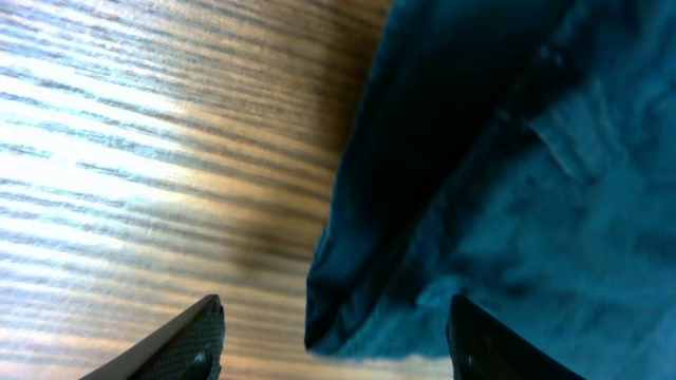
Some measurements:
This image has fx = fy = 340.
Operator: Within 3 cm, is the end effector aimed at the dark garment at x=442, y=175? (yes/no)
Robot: No.
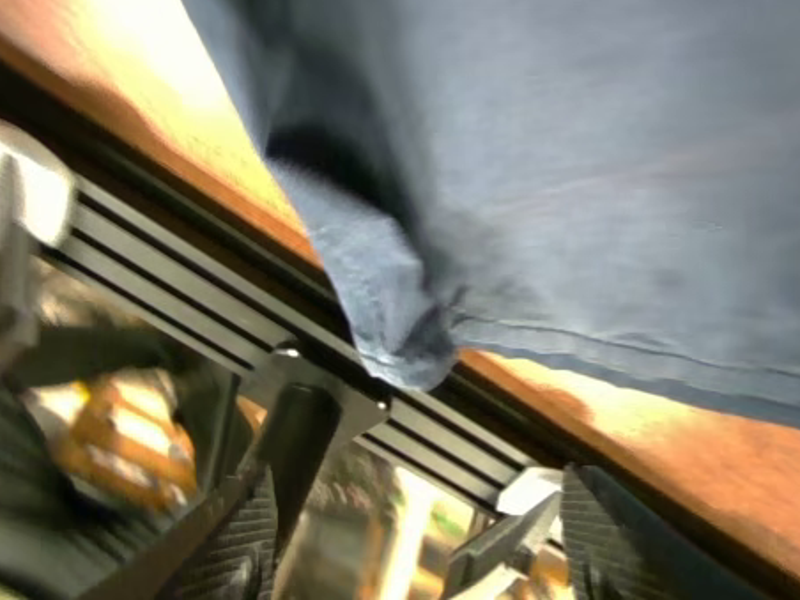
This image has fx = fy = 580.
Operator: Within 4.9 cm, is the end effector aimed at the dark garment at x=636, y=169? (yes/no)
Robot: No.
